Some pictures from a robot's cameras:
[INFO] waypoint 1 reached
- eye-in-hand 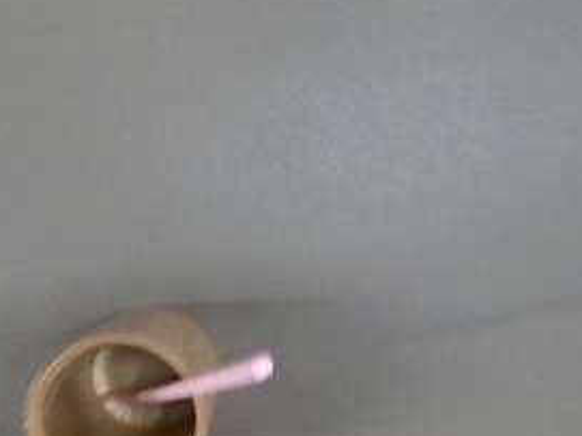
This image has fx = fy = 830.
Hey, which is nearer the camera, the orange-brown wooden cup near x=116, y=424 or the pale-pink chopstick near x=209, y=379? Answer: The pale-pink chopstick.
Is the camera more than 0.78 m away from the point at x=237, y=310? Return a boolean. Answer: False
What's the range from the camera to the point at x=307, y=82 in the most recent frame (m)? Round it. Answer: 0.49 m.
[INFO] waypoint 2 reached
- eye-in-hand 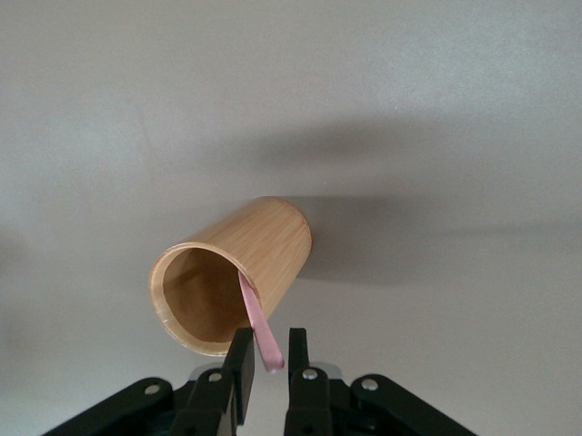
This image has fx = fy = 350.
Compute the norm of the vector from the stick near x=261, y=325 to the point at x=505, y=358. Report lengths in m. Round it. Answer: 0.26 m.
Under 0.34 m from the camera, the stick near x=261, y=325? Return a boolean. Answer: True
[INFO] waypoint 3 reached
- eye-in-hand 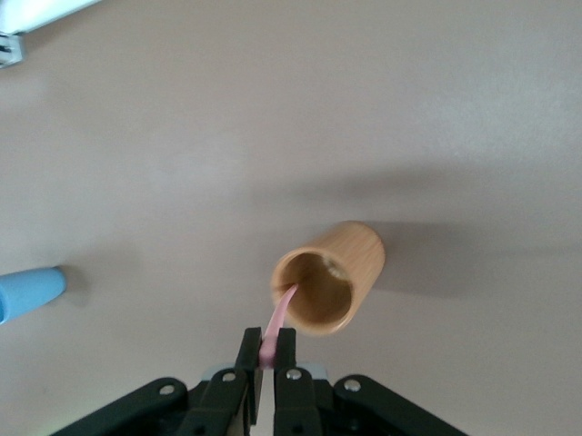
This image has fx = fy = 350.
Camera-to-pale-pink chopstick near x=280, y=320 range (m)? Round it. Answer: 0.18 m.
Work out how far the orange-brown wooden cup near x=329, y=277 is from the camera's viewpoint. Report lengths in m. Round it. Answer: 0.41 m.
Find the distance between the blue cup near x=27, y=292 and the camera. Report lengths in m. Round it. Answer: 0.59 m.
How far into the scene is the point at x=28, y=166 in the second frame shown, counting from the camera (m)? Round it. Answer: 0.41 m.
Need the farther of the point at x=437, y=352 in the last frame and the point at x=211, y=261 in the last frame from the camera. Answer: The point at x=211, y=261 in the last frame.
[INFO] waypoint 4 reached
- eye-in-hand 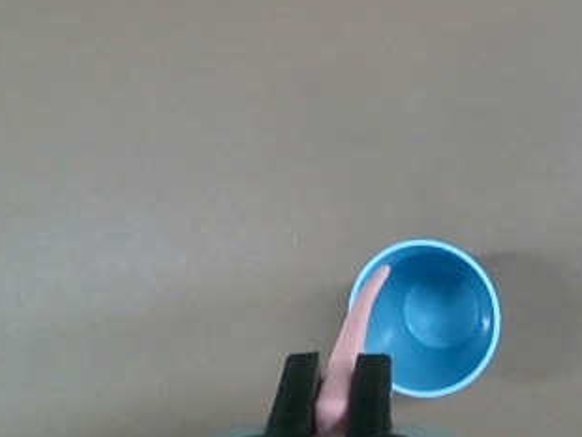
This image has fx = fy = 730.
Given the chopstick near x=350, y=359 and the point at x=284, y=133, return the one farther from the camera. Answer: The point at x=284, y=133.
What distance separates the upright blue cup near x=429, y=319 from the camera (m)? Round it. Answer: 0.45 m.
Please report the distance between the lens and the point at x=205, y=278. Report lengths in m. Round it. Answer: 0.53 m.
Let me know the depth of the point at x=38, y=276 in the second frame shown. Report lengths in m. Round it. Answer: 0.46 m.
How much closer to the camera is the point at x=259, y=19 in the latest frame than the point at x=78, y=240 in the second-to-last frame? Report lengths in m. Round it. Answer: 0.09 m.
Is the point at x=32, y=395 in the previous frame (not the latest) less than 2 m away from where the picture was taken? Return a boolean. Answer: True
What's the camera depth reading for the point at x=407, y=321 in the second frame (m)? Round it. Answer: 0.33 m.
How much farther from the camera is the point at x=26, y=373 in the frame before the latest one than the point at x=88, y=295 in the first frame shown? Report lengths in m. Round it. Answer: 0.29 m.
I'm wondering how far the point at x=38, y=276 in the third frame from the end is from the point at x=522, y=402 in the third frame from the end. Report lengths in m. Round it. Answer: 0.57 m.
